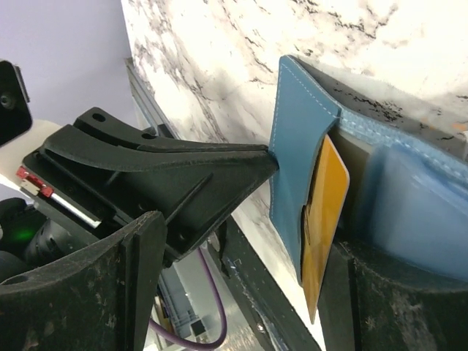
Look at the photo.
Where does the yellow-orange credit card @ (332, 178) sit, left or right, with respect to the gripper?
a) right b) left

a

